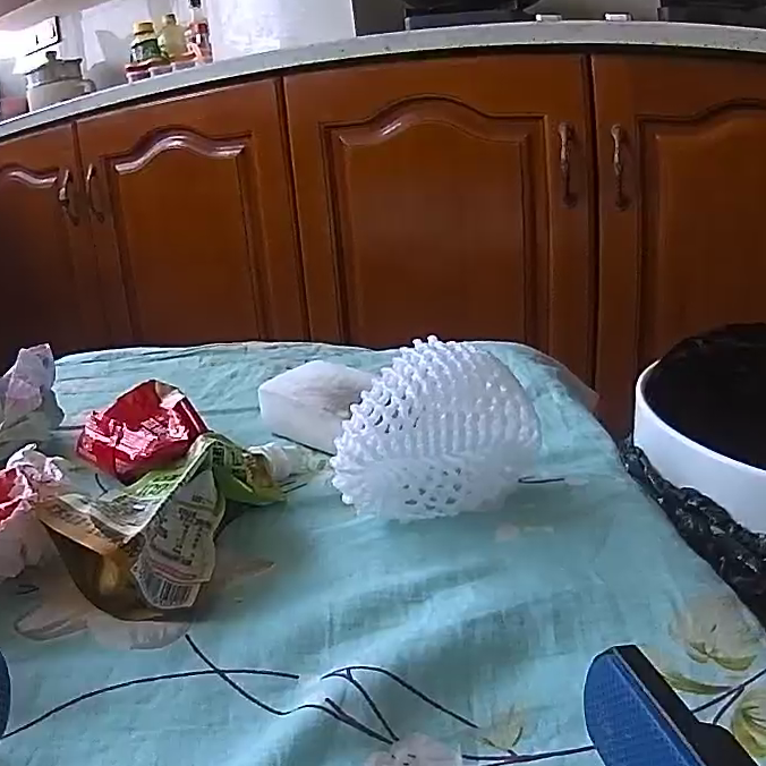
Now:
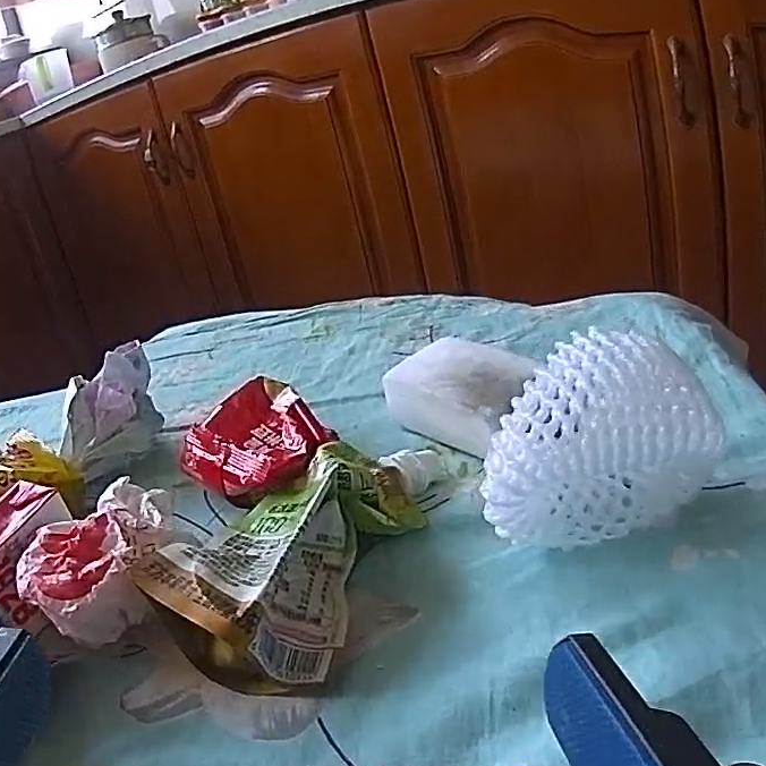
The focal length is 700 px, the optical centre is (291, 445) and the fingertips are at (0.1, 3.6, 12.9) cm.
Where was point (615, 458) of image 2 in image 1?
[442, 440]
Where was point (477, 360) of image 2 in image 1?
[341, 377]
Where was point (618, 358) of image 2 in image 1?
[449, 359]
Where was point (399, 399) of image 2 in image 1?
[271, 408]
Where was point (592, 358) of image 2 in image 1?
[427, 358]
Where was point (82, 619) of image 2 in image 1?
out of view
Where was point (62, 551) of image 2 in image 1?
out of view
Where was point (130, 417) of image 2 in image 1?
[35, 408]
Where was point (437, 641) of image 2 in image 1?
[288, 581]
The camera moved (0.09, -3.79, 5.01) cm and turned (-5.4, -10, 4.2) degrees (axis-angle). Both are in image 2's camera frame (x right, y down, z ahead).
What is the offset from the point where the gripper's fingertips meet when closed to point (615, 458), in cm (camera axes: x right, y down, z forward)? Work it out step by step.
Match in image 1: (442, 440)
Lens distortion: large, but it has little effect on this depth
Without the rotation = (442, 440) rotated by (5.4, 10, -4.2) degrees = (574, 355)
Shift in y = 355 - 458 = -103 px
Pixels from centre = 355 - 445 = -90 px
Depth = (focal length * move down - pixels from centre * move ahead) / shift = (700 * (-3.79) - (-90) * 5.01) / (-103) = (-2653 - (-450.9)) / (-103) = -2202.1 / (-103) = 21.4 cm
Right of the camera ≈ 10.7 cm
Down from the camera ≈ 0.4 cm
From the fingertips = (right, down, depth) - fingertips = (10.7, 0.4, 21.4) - (0.1, 3.6, 12.9) = (10.6, -3.2, 8.5) cm
Between the fingers? no
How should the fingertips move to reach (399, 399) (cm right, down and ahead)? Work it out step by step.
Match in image 1: (271, 408)
Lens distortion: small
Without the rotation = (271, 408) rotated by (5.4, 10, -4.2) degrees = (389, 338)
Shift in y = 338 - 399 = -61 px
Pixels from centre = 338 - 445 = -107 px
Depth = (focal length * move down - pixels from centre * move ahead) / shift = (700 * (-3.79) - (-107) * 5.01) / (-61) = (-2653 - (-536.07)) / (-61) = -2116.93 / (-61) = 34.7 cm
Right of the camera = (x - centre x) * depth / focal length = (399 - 291) * 34.7 / 700 = 5.4 cm
Down from the camera = (y - centre y) * depth / focal length = (399 - 445) * 34.7 / 700 = -2.3 cm
From the fingertips = (right, down, depth) - fingertips = (5.4, -2.3, 34.7) - (0.1, 3.6, 12.9) = (5.3, -5.9, 21.8) cm
Between the fingers? no
